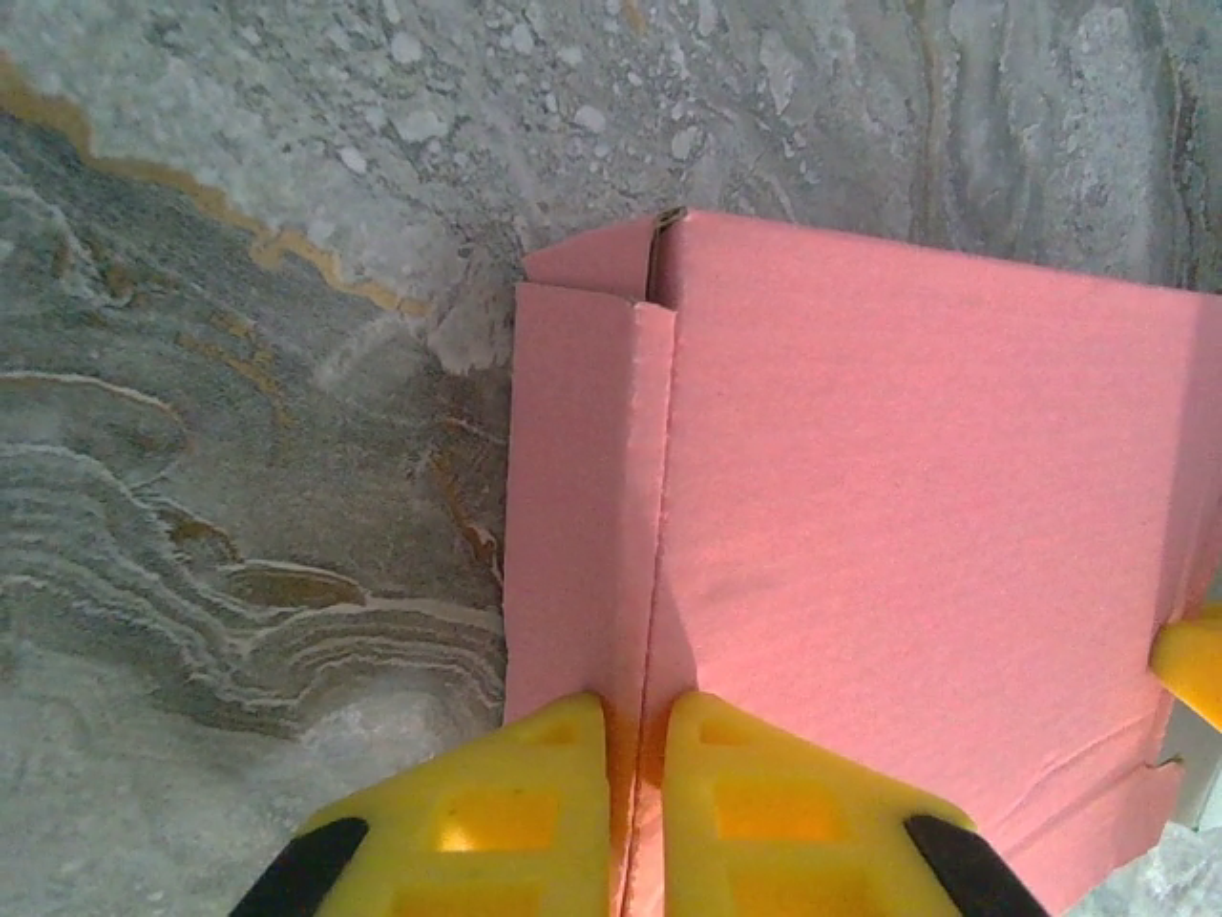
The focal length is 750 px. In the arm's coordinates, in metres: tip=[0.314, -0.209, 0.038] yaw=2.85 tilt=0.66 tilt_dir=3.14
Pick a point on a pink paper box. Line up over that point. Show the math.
Pink paper box: at (884, 495)
Spot straight below the gripper: (552, 675)
Error right in the image ~ 0.045 m
Error up in the image ~ 0.024 m
Image right, in the arm's axes = (cos(yaw), sin(yaw)) = (cos(2.85), sin(2.85)) = (-0.958, 0.287)
Image up, in the arm's axes = (-sin(yaw), cos(yaw)) = (-0.287, -0.958)
Move = error right * image right + error up * image up = 0.045 * (-0.958, 0.287) + 0.024 * (-0.287, -0.958) = (-0.050, -0.010) m
Goal = tip + move = (0.314, -0.209) + (-0.050, -0.010) = (0.264, -0.219) m
Distance to move = sqrt((-0.050)**2 + (-0.010)**2) = 0.051 m
Already lined up (within 0.02 m)? 0.051 >= 0.02, so no
